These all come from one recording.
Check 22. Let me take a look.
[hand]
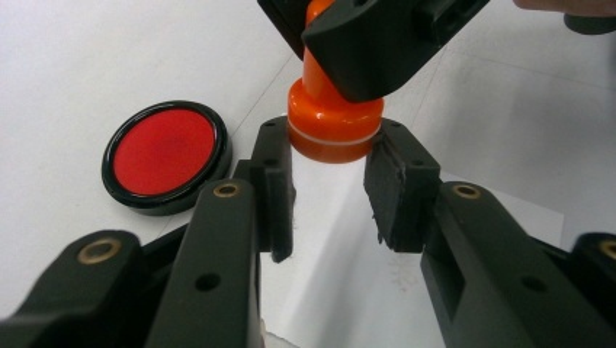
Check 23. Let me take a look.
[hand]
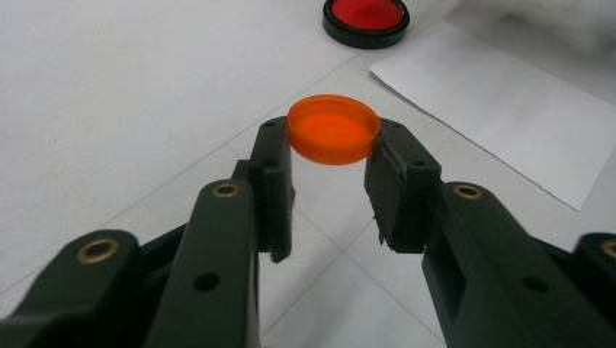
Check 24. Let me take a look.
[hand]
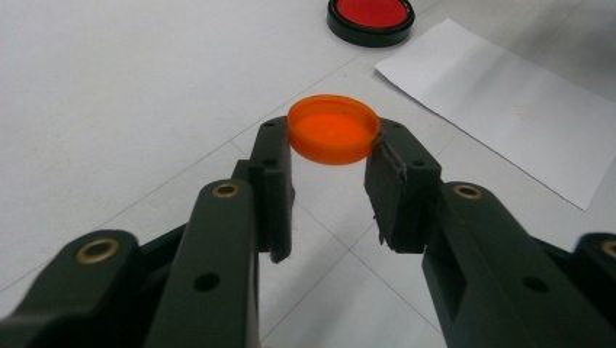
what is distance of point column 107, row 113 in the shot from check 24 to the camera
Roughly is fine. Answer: 19 cm
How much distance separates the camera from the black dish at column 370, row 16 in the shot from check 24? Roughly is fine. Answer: 24 cm
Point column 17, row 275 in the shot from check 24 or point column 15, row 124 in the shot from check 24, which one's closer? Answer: point column 17, row 275 in the shot from check 24
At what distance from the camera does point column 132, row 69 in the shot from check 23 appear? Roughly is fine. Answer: 22 cm
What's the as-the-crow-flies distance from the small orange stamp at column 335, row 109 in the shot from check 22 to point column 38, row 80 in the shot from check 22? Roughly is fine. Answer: 26 cm
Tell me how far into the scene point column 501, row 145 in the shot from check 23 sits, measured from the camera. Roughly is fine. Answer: 19 cm
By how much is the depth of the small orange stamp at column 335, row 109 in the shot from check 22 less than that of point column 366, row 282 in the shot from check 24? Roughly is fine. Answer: 6 cm
